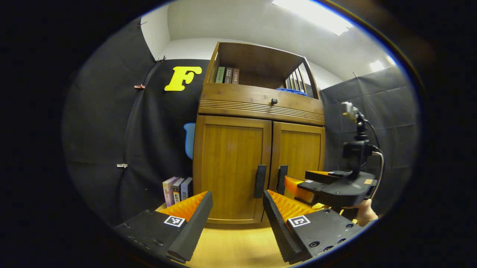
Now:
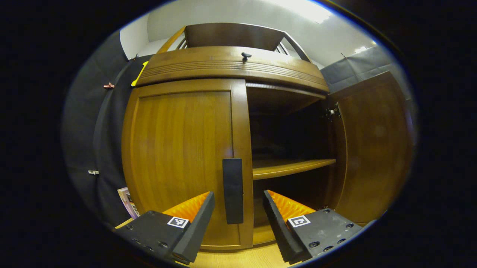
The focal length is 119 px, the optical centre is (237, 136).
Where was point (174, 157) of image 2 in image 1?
[231, 162]
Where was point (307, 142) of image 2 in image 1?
hidden
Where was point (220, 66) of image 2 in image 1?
[258, 109]
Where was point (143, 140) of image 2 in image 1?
[211, 152]
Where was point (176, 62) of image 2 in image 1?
[227, 99]
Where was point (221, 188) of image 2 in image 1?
[252, 178]
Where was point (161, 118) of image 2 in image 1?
[224, 141]
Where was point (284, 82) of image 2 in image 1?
[295, 121]
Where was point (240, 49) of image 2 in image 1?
[270, 91]
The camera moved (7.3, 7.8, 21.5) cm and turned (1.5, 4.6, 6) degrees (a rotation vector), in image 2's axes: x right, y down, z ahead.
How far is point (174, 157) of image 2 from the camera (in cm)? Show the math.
In image 1: (231, 162)
Lens distortion: too large to triangulate
Depth ~ 19.3 cm
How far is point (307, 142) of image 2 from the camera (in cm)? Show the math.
In image 1: hidden, so can't triangulate
Depth ~ 40.9 cm
